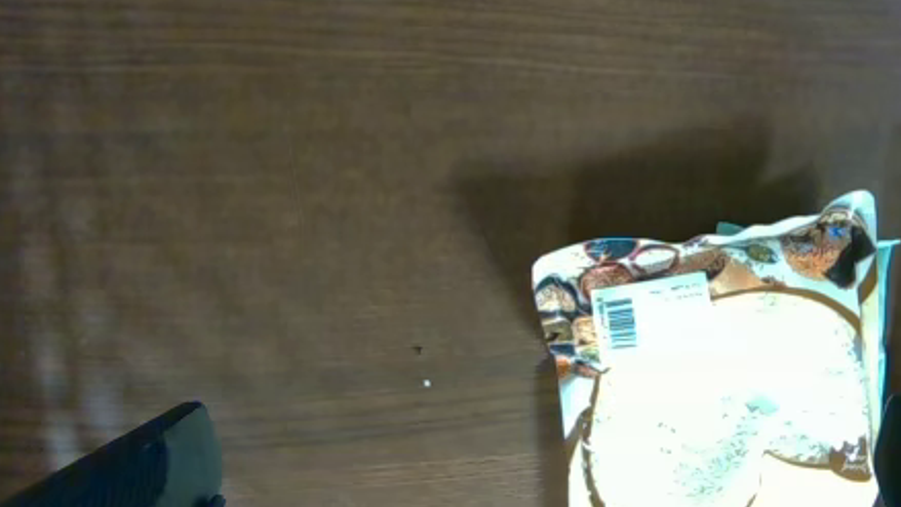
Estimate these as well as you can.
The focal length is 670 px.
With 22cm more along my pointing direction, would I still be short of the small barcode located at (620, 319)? Nope.
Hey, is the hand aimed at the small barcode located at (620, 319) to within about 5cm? Nope.
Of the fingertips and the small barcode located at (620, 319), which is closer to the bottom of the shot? The fingertips.
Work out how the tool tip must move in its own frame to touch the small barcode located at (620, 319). 2.9cm to the right, 9.5cm down, 15.9cm forward.
